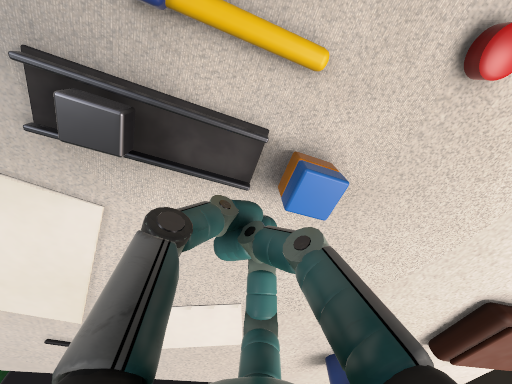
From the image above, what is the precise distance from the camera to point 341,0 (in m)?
0.202

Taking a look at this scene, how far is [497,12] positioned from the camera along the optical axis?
0.702 feet

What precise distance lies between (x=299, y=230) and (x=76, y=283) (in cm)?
47.8

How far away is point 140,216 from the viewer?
31.9 cm

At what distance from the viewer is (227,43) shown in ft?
0.702

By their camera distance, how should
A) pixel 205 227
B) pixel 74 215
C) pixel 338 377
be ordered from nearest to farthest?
1. pixel 205 227
2. pixel 74 215
3. pixel 338 377

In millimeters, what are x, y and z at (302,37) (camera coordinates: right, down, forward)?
(45, -151, 204)

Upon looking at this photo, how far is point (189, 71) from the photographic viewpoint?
8.85 inches

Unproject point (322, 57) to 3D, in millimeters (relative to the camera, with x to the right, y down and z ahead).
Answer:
(66, -134, 208)

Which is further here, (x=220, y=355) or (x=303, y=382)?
(x=303, y=382)

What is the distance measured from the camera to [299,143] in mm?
274

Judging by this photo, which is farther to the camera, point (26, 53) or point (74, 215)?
point (74, 215)

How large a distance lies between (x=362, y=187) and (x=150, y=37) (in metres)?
0.322

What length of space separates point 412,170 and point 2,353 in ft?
3.130

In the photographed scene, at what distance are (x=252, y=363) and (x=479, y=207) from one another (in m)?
0.458

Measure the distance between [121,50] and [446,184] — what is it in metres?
0.462

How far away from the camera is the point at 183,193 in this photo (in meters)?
0.302

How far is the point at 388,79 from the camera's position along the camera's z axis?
0.788ft

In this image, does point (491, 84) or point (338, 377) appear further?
point (338, 377)

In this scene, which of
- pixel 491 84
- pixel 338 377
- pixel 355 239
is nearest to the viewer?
pixel 491 84

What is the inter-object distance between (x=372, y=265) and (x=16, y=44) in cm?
58.4

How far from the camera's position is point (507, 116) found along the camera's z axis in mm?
271

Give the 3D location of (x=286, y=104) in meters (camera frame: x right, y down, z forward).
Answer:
(0.036, -0.104, 0.248)
